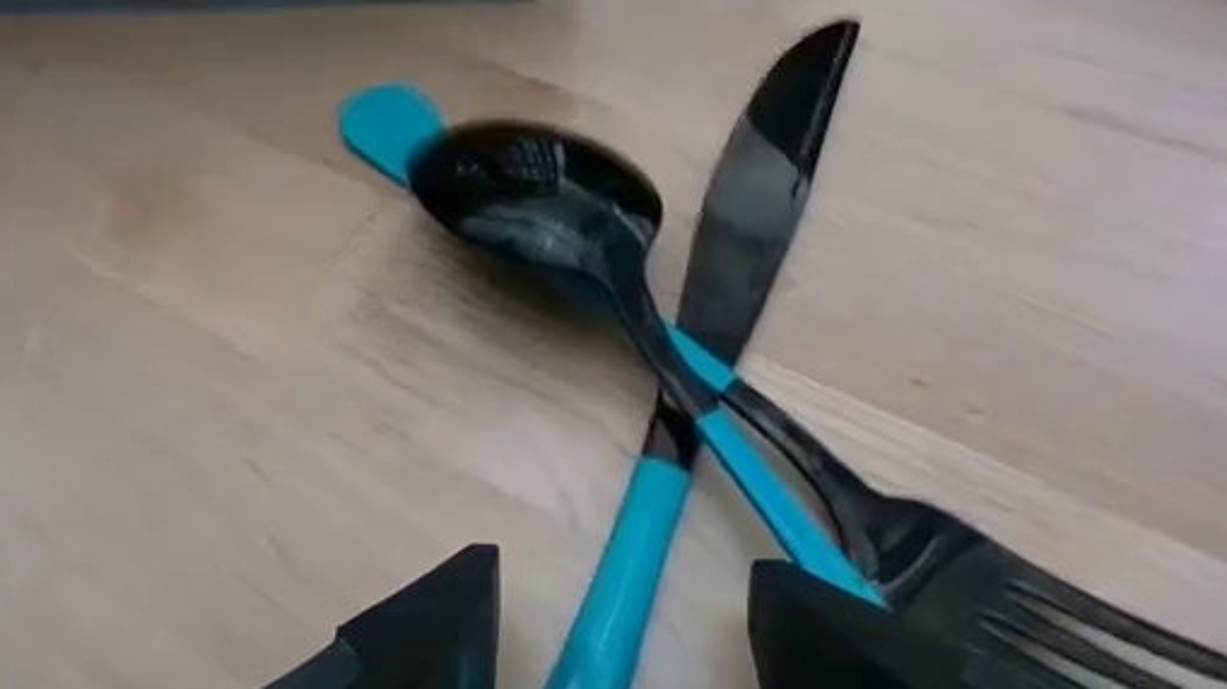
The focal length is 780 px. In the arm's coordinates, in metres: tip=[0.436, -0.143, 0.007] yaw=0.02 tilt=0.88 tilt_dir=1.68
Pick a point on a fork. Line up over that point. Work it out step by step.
Fork: pixel (1037, 632)
Going straight down, the gripper lands at: (636, 597)
Offset right in the image ≈ 0.060 m
Offset up in the image ≈ -0.005 m
Image right, in the arm's axes = (cos(yaw), sin(yaw)) = (cos(0.02), sin(0.02)) = (1.000, 0.020)
Image up, in the arm's axes = (-sin(yaw), cos(yaw)) = (-0.020, 1.000)
Move = offset right × image right + offset up × image up = 0.060 × (1.000, 0.020) + (-0.005) × (-0.020, 1.000) = (0.060, -0.004) m
New position = tip + move = (0.436, -0.143) + (0.060, -0.004) = (0.496, -0.147) m
Distance to move = √(0.060² + (-0.004)²) = 0.060 m
Lined up before the move (within 0.02 m)? 0.060 ≥ 0.02, so no
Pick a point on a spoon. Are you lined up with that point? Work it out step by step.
Spoon: pixel (533, 196)
Going straight down, the gripper lands at: (636, 597)
Offset right in the image ≈ -0.016 m
Offset up in the image ≈ 0.074 m
Image right, in the arm's axes = (cos(yaw), sin(yaw)) = (cos(0.02), sin(0.02)) = (1.000, 0.020)
Image up, in the arm's axes = (-sin(yaw), cos(yaw)) = (-0.020, 1.000)
Move = offset right × image right + offset up × image up = -0.016 × (1.000, 0.020) + 0.074 × (-0.020, 1.000) = (-0.017, 0.074) m
New position = tip + move = (0.436, -0.143) + (-0.017, 0.074) = (0.419, -0.069) m
Distance to move = √((-0.017)² + 0.074²) = 0.076 m
Lined up (within 0.02 m)? 0.076 ≥ 0.02, so no
